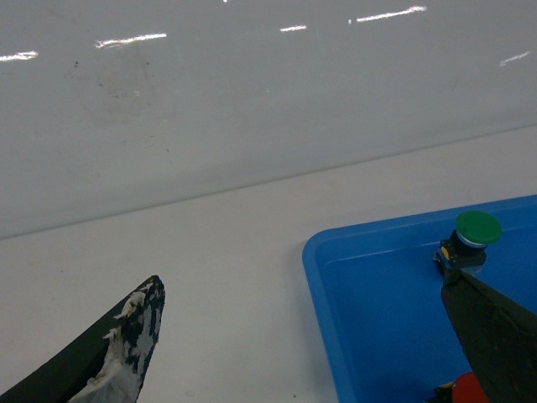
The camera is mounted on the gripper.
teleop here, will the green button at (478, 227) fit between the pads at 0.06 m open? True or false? true
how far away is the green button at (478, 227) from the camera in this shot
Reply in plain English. Looks like 0.300 m.
